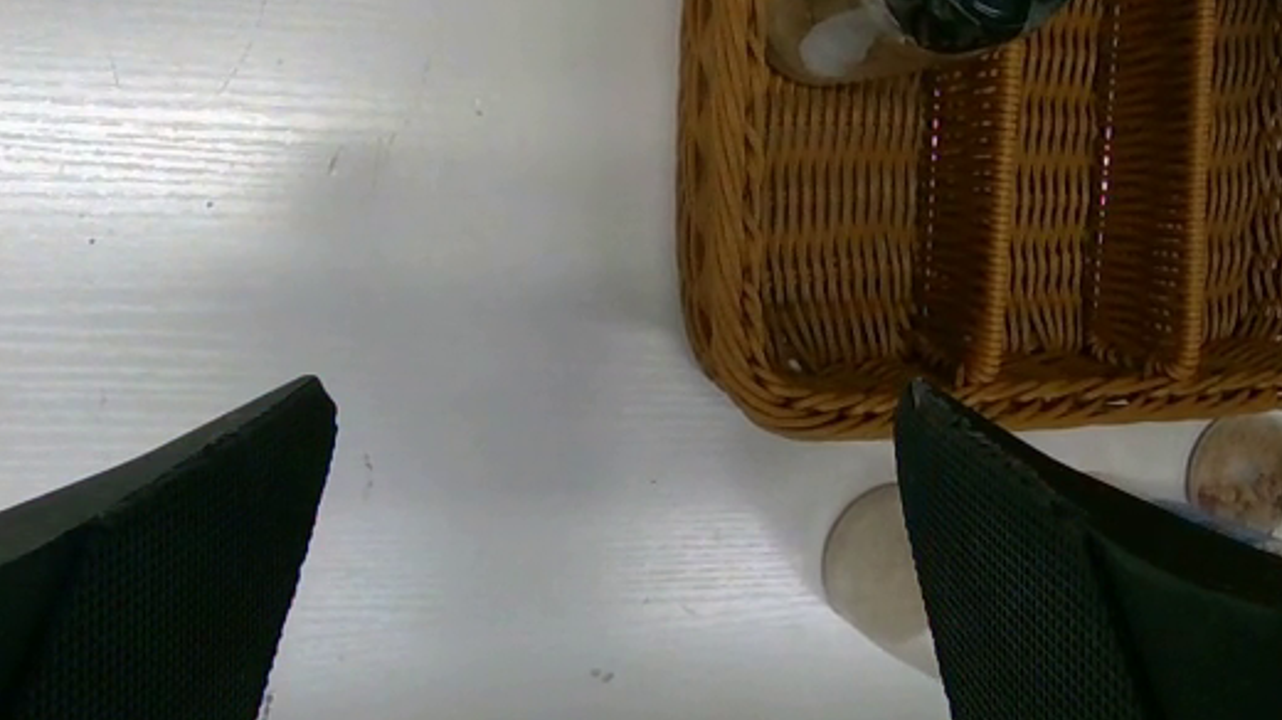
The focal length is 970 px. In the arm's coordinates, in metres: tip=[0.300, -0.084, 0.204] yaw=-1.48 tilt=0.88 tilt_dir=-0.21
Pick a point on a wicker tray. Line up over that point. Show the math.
Wicker tray: at (1125, 218)
Going straight down, the gripper lands at: (443, 299)
Error right in the image ~ 0.263 m
Error up in the image ~ 0.030 m
Image right, in the arm's axes = (cos(yaw), sin(yaw)) = (cos(-1.48), sin(-1.48)) = (0.091, -0.996)
Image up, in the arm's axes = (-sin(yaw), cos(yaw)) = (0.996, 0.091)
Move = error right * image right + error up * image up = 0.263 * (0.091, -0.996) + 0.030 * (0.996, 0.091) = (0.054, -0.259) m
New position = tip + move = (0.300, -0.084) + (0.054, -0.259) = (0.354, -0.343) m
Distance to move = sqrt(0.054**2 + (-0.259)**2) = 0.265 m
Lined up already (within 0.02 m)? 0.265 >= 0.02, so no
